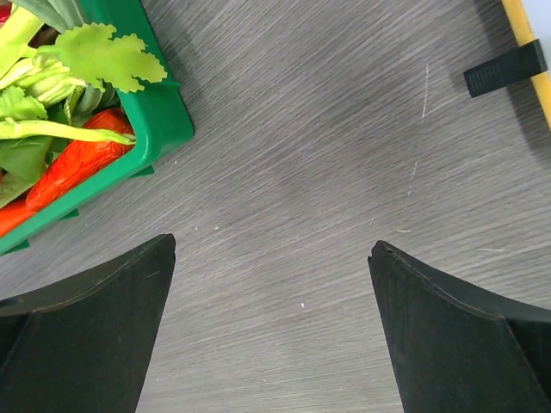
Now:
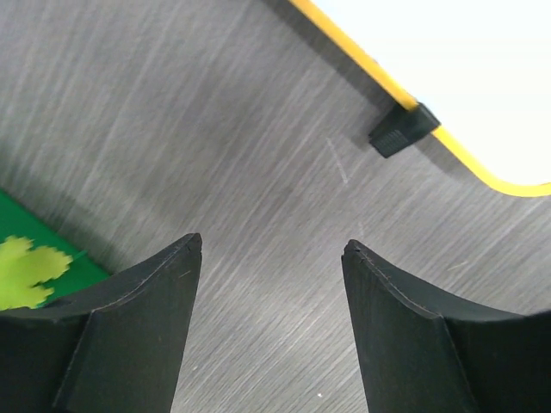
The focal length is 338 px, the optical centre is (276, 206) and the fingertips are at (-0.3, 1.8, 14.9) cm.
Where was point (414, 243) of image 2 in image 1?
[459, 207]
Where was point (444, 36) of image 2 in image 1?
out of view
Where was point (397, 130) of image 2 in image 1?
[497, 64]
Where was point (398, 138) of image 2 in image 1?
[495, 75]
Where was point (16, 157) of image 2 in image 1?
out of view
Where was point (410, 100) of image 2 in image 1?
[529, 37]
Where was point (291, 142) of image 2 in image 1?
[391, 55]
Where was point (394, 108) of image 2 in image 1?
[509, 50]
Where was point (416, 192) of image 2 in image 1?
[487, 155]
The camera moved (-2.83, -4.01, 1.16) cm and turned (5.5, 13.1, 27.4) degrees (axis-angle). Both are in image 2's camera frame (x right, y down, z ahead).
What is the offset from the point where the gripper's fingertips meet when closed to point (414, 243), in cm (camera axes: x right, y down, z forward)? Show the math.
In image 1: (459, 207)
Lens distortion: small
Without the rotation = (459, 207) rotated by (-5.5, -13.1, -27.4) degrees = (360, 177)
Disparity in y = 177 - 243 = -66 px
Pixels from centre = 177 - 206 = -29 px
Depth = (focal length * move down - pixels from centre * move ahead) / disparity = (338 * (-4.01) - (-29) * 1.16) / (-66) = (-1355.38 - (-33.64)) / (-66) = -1321.74 / (-66) = 20.0 cm
Right of the camera = (x - centre x) * depth / focal length = (414 - 276) * 20.0 / 338 = 8.2 cm
Down from the camera = (y - centre y) * depth / focal length = (243 - 206) * 20.0 / 338 = 2.2 cm
Offset = (right, down, depth) - fingertips = (8.2, 2.2, 20.0) - (-0.3, 1.8, 14.9) = (8.5, 0.4, 5.1) cm
Between the fingers? no
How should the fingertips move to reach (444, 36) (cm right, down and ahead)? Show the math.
In image 1: out of view, so can't triangulate
Depth by eye: about 16.4 cm
Right of the camera: about 8.3 cm
Down from the camera: about -8.3 cm
Offset = (right, down, depth) - fingertips = (8.3, -8.3, 16.4) - (-0.3, 1.8, 14.9) = (8.6, -10.1, 1.5) cm
Between the fingers? no
